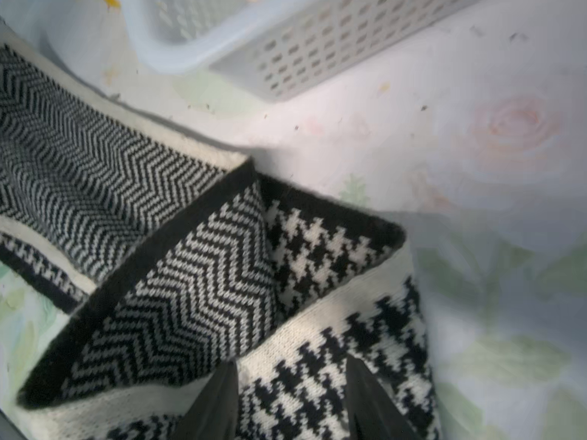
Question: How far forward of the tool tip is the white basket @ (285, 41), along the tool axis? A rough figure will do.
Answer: Estimated 106mm.

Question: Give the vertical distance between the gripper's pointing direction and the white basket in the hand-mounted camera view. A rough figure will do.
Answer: Estimate: 109mm up.

